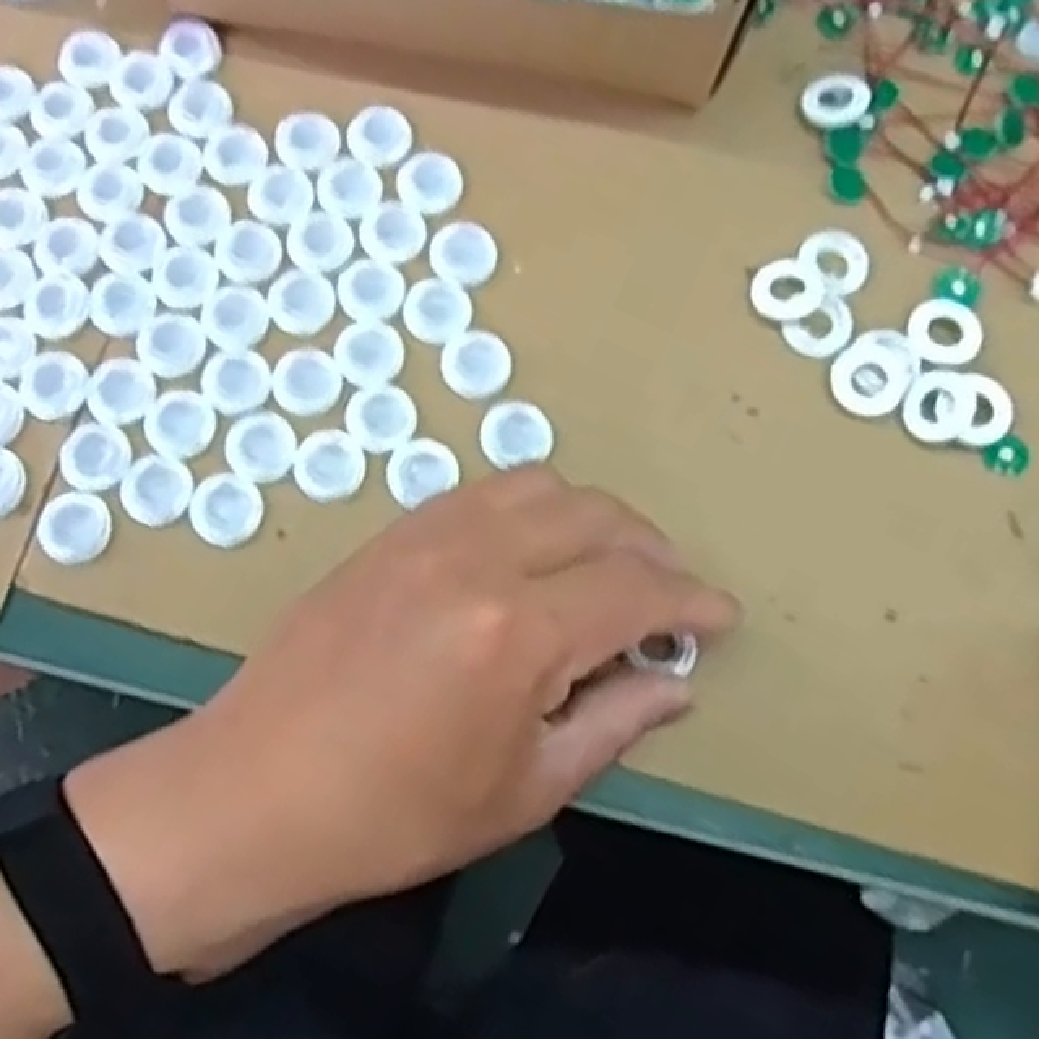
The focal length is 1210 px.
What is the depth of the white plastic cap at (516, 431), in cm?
39.2
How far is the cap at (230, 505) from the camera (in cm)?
38.6
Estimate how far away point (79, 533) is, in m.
0.38
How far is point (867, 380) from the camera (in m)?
0.39
